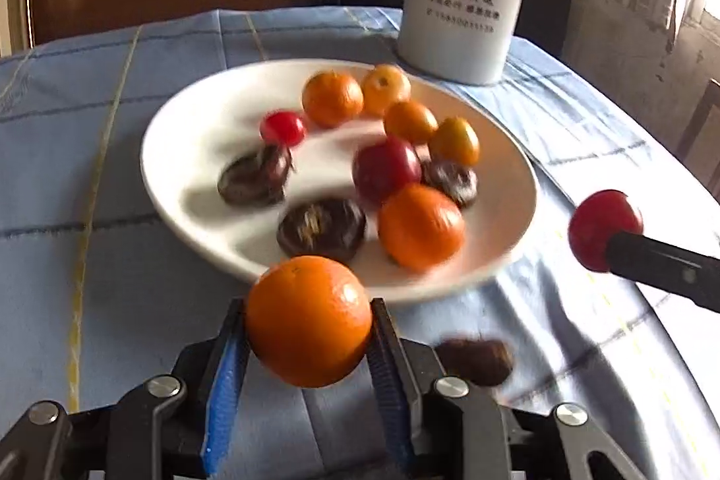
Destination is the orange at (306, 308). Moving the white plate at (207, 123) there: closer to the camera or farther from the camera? Closer
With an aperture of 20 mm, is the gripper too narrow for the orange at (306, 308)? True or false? True
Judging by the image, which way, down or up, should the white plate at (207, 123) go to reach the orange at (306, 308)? Down
